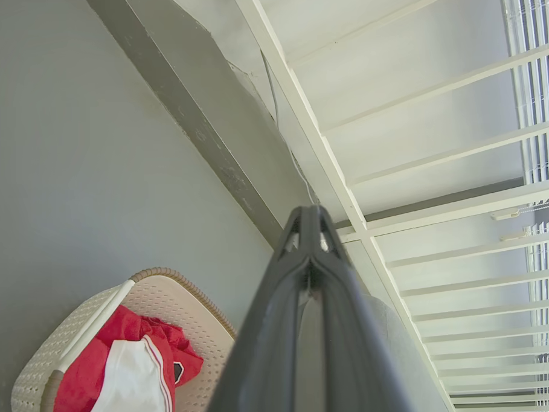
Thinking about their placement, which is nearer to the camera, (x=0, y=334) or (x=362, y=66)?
(x=0, y=334)

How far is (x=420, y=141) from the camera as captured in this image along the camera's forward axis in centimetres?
96.6

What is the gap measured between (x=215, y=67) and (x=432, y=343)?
145.3 cm

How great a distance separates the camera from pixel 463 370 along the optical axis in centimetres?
137.6

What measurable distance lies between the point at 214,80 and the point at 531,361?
68.91 inches

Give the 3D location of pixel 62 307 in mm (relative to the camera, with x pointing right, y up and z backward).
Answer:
(-290, -139, -417)

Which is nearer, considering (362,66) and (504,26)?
(504,26)

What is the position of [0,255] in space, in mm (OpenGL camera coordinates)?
(-339, -62, -375)

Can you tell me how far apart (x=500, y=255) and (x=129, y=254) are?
1.146 metres

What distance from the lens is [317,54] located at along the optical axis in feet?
2.137

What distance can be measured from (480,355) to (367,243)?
89.5cm

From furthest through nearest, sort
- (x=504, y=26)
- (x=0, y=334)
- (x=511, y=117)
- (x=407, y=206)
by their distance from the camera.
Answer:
(x=407, y=206) → (x=511, y=117) → (x=504, y=26) → (x=0, y=334)

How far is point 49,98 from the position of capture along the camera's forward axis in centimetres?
46.7

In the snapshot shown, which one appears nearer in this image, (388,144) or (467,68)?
(467,68)

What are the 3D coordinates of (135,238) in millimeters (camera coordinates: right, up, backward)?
(-245, -58, -538)

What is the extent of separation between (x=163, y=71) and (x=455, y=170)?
97.0 centimetres

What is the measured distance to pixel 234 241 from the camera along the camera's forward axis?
0.764 metres

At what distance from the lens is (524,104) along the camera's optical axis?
67.5cm

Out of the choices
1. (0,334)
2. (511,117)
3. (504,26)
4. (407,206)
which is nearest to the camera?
(0,334)

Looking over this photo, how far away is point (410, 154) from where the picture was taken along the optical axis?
1.003m

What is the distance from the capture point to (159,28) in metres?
0.614

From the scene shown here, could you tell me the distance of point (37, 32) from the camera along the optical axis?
47.0 cm

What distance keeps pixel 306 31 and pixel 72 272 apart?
0.780 metres
